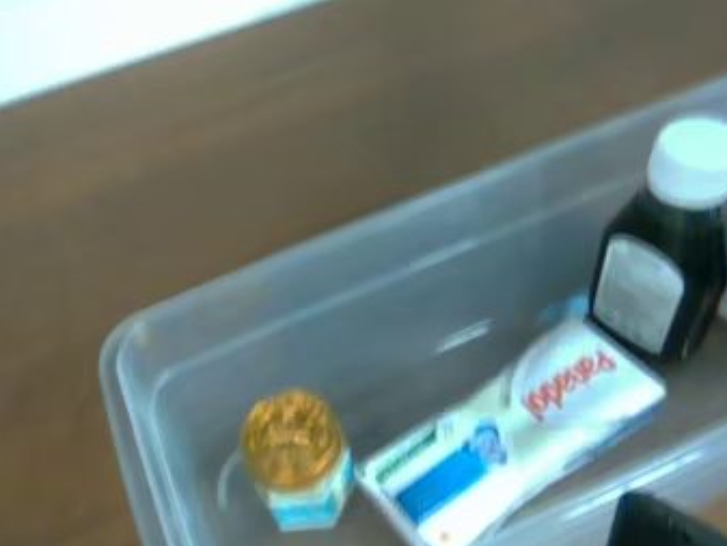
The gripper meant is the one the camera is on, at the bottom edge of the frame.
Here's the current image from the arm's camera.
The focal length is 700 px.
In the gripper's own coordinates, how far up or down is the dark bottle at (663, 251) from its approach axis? 1.5 inches down
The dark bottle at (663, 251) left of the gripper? no
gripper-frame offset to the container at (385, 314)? 2.0 inches to the right, then 3.1 inches down, then 8.1 inches forward
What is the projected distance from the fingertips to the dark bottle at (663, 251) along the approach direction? 7.3 inches
